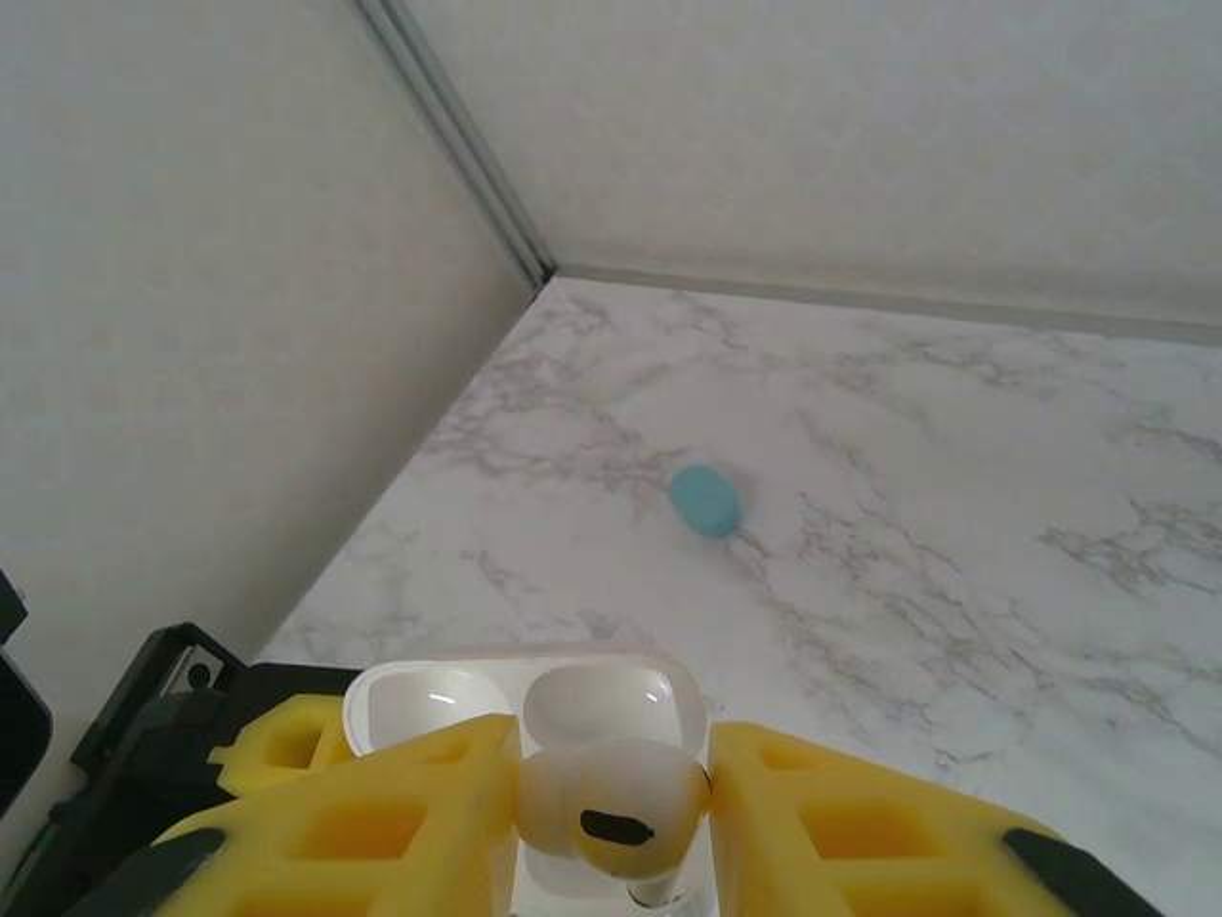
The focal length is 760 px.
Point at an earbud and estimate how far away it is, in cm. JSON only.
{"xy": [617, 803], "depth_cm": 8.3}
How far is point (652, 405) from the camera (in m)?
0.66
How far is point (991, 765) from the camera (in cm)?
39.5
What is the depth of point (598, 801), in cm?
8.3
